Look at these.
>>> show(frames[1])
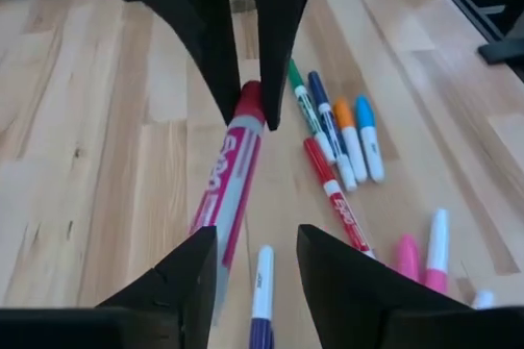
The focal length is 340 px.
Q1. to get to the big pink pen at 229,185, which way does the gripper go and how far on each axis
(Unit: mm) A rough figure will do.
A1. left by 10 mm, then up by 10 mm, then forward by 24 mm

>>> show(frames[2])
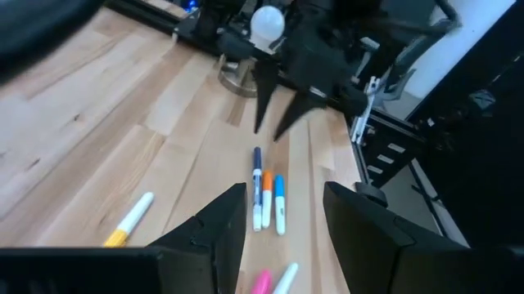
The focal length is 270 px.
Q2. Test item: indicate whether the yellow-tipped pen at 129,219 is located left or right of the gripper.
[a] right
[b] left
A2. [b]

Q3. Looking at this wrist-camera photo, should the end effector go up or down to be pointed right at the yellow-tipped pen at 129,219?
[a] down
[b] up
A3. [a]

